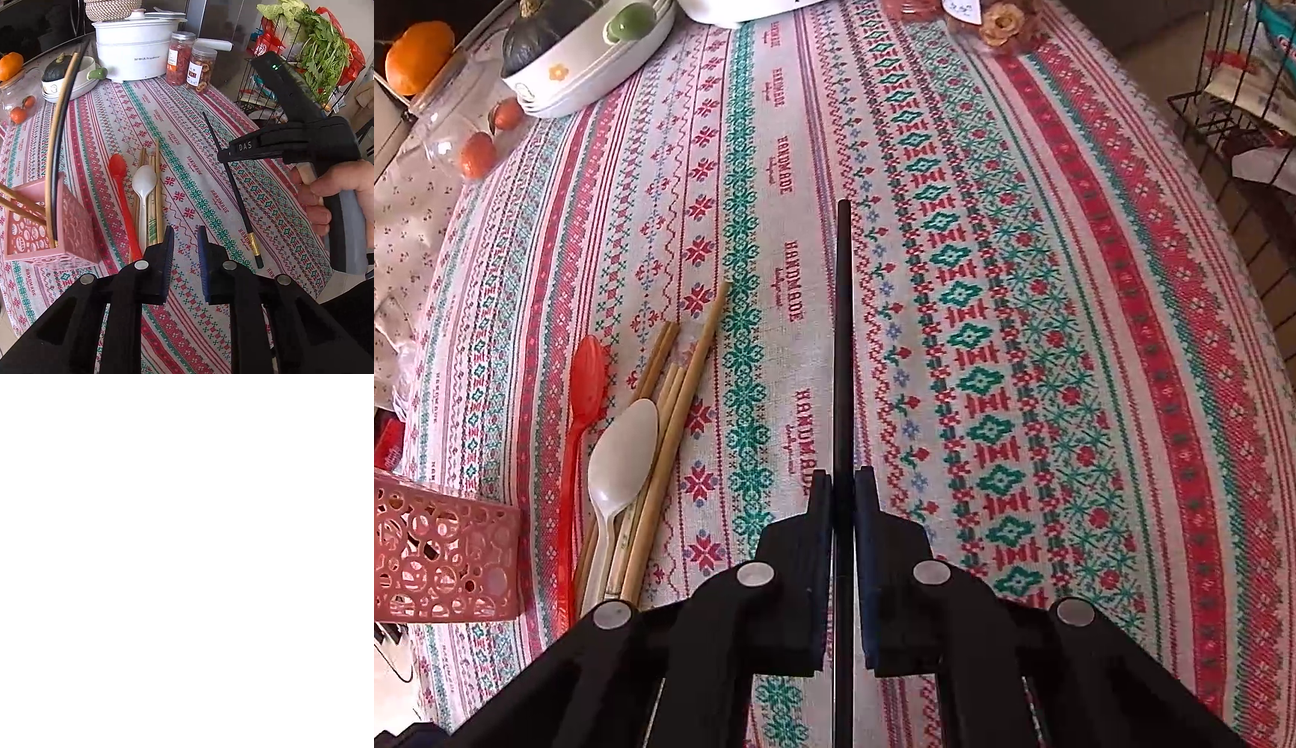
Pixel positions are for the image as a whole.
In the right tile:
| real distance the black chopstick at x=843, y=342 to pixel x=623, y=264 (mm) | 155 |
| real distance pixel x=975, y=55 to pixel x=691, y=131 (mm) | 176 |
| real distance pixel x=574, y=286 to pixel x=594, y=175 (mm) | 91 |
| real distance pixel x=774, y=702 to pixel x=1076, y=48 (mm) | 357 |
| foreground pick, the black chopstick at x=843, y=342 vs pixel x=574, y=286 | black chopstick at x=843, y=342 |
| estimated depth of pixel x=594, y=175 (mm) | 265 |
